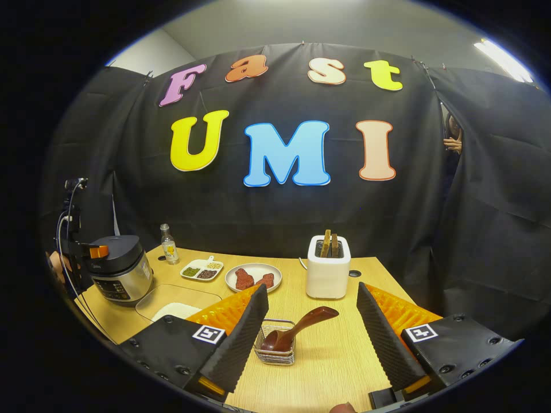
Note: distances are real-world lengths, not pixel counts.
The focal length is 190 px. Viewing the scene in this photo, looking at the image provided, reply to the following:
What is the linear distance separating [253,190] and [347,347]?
743mm

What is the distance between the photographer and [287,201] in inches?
31.52

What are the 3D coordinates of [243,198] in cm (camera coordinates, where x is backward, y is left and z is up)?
(-83.1, 14.7, 4.3)

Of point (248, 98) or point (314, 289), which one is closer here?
point (314, 289)

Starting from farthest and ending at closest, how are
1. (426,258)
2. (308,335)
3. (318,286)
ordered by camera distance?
(426,258), (318,286), (308,335)

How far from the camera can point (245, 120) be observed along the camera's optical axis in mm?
770

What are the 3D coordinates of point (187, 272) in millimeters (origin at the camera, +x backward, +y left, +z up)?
(-649, 377, -295)

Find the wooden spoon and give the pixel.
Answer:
(299,327)

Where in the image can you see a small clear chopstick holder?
[280, 358]

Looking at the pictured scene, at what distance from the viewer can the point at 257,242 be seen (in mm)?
858

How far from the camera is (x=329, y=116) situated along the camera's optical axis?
0.709 metres

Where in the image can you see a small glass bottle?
(169, 245)

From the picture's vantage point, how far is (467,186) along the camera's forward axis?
0.408 metres

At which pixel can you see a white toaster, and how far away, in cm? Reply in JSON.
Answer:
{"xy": [329, 275], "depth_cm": 42.0}

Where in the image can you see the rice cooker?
(118, 275)

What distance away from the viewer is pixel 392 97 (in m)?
0.625

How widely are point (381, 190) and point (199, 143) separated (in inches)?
35.90

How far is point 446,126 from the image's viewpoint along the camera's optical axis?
1.649ft

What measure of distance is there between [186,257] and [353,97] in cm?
119.6

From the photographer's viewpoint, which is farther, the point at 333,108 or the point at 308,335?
the point at 333,108

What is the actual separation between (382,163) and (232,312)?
836 mm

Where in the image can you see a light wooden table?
(339, 355)

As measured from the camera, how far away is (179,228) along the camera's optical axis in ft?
2.977
